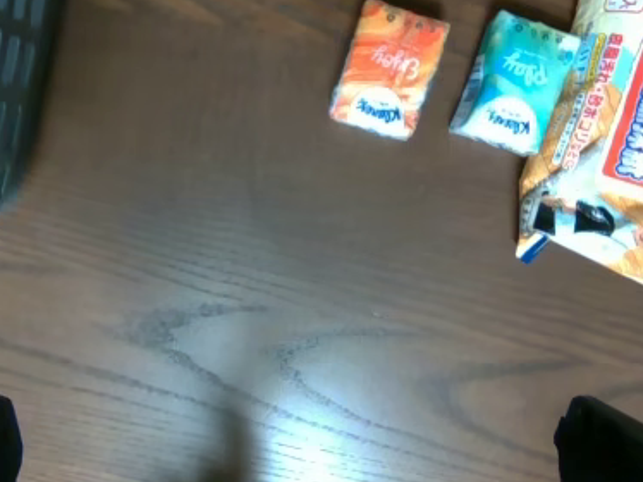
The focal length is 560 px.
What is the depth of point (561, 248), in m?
0.372
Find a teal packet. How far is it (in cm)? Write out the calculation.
Pixel: (528, 52)
Edges: (492, 144), (538, 23)
Size in pixels = √((538 - 492)² + (144 - 23)²) = 129 px
Actual size ≈ 7.4 cm
Distance from the camera = focal length · actual size / size in pixels = 560 · 7.4 / 129 = 32.1 cm
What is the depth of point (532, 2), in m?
0.353
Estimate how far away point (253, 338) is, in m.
0.391
